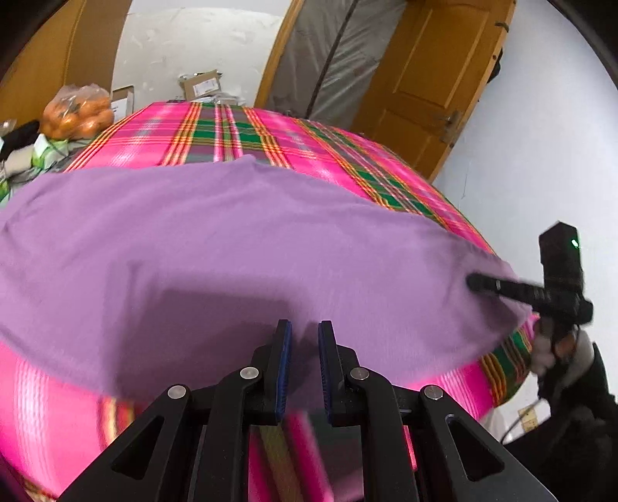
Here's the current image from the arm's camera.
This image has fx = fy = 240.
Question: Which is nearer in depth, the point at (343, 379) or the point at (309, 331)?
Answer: point at (343, 379)

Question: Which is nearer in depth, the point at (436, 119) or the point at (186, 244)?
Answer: point at (186, 244)

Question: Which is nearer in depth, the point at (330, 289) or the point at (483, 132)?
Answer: point at (330, 289)

